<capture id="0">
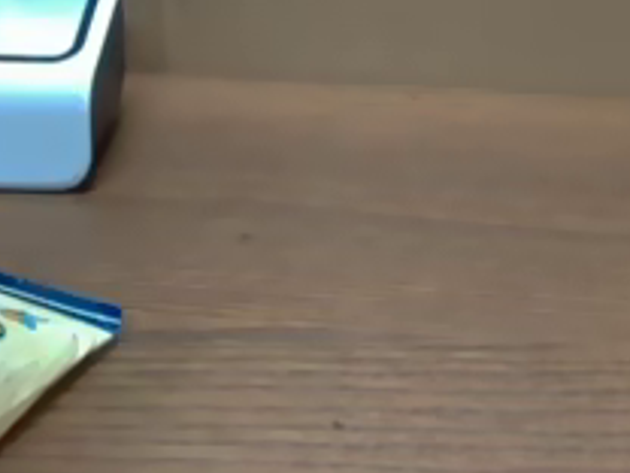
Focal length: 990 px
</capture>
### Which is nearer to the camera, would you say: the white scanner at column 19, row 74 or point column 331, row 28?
white scanner at column 19, row 74

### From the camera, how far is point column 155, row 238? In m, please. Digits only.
0.476

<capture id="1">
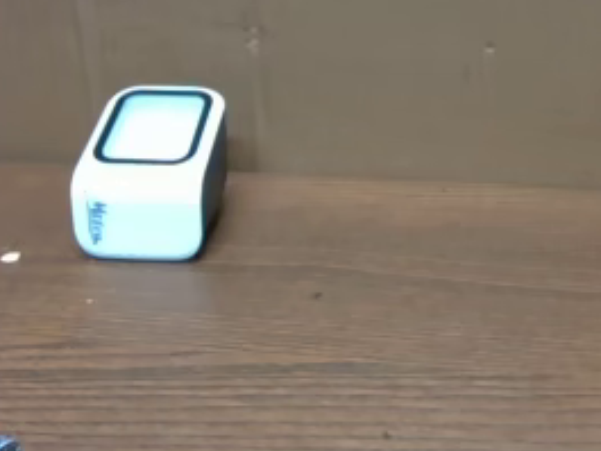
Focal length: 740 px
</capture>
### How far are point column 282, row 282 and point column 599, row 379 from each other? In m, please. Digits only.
0.208

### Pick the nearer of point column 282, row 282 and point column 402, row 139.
point column 282, row 282

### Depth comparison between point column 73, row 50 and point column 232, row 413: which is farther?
point column 73, row 50

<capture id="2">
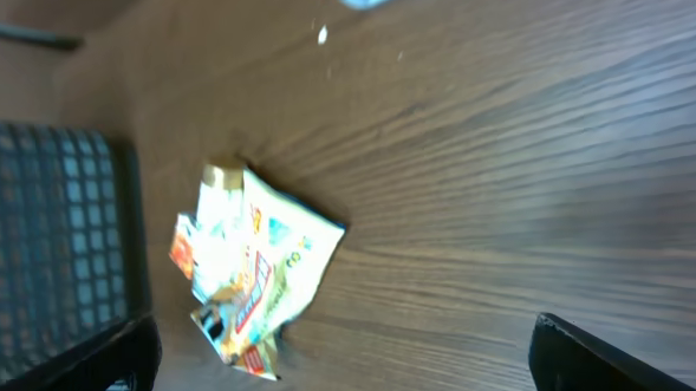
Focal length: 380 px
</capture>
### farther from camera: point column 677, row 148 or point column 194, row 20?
point column 194, row 20

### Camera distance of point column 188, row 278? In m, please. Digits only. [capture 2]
0.552

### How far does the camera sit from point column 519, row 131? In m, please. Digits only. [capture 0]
0.574

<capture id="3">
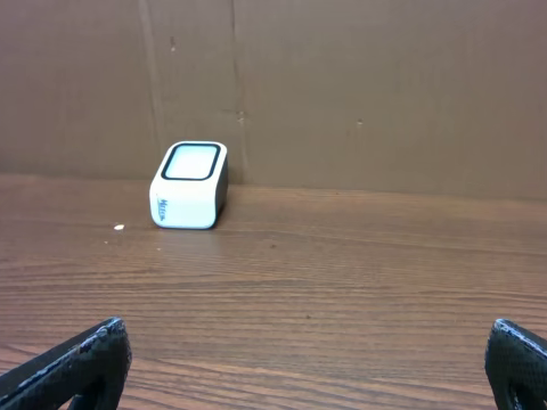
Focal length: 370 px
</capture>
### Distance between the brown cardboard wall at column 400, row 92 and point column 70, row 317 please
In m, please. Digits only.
0.516

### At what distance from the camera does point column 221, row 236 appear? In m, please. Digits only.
0.503

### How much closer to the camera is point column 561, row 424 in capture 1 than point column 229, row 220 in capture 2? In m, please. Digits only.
0.082

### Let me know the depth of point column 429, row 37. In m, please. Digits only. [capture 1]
0.586

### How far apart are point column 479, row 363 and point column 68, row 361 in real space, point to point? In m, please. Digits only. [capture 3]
0.323

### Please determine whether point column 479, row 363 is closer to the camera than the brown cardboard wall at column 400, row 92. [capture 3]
yep

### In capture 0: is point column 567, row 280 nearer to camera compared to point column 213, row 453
nope

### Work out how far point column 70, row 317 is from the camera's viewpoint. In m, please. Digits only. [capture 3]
0.373

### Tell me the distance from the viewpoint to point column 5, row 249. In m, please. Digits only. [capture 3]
0.489

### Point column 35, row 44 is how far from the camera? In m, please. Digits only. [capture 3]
0.630

